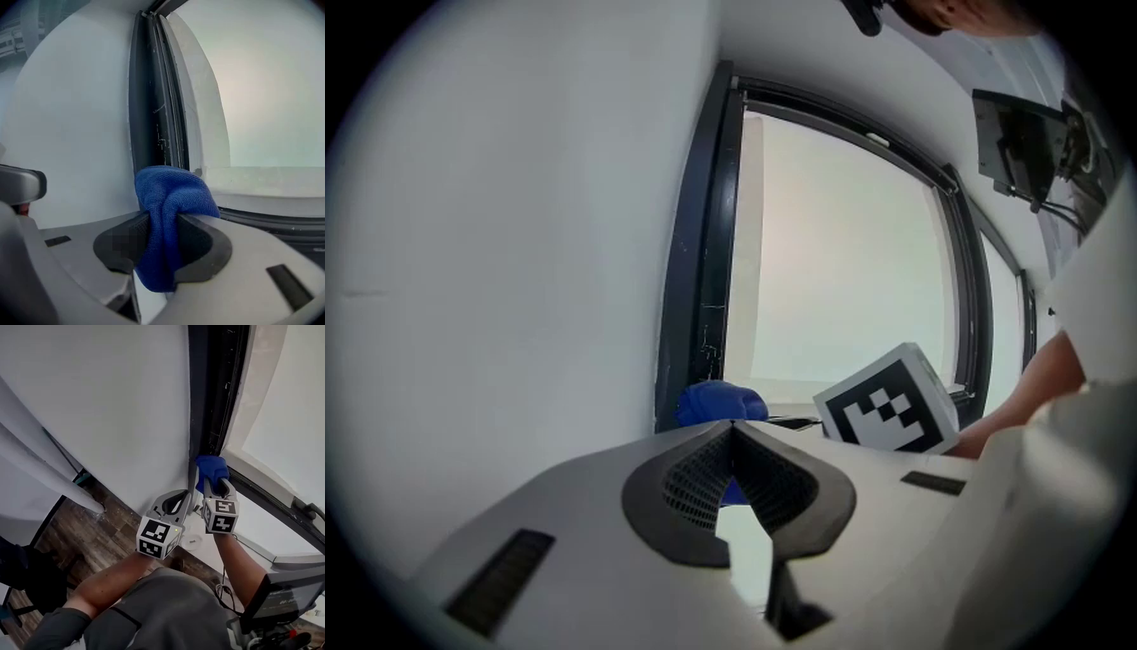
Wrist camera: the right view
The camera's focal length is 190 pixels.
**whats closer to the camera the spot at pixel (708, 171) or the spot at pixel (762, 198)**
spot at pixel (708, 171)

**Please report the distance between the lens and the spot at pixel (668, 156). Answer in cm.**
17.0

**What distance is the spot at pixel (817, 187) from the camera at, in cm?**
37.9

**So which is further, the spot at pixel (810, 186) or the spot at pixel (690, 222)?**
spot at pixel (810, 186)

